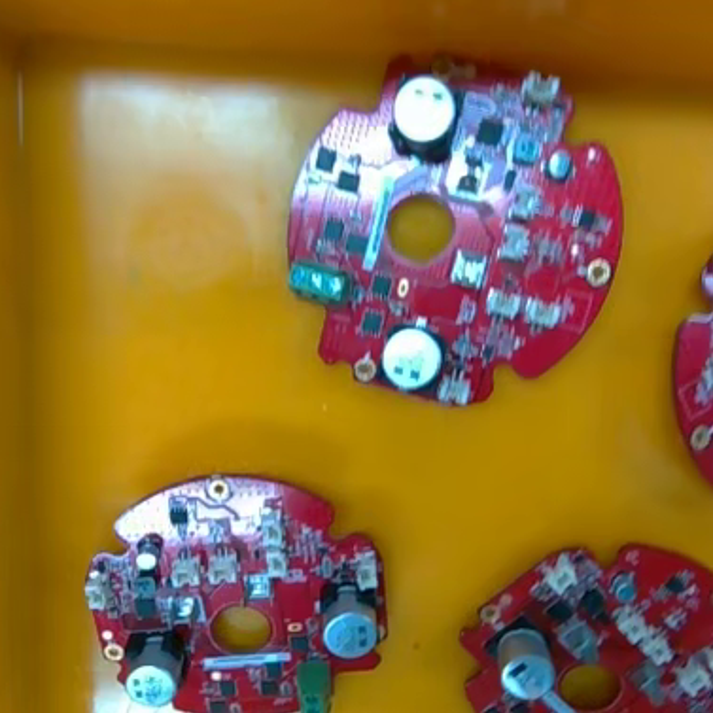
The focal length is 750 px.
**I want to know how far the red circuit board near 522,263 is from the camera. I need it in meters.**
0.204 meters

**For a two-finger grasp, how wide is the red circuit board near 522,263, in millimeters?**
91 millimeters

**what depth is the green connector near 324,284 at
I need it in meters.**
0.201 meters

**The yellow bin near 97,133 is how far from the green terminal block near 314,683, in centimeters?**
17.6 centimeters

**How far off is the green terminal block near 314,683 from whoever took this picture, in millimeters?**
234 millimeters

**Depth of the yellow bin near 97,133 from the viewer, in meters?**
0.209 meters

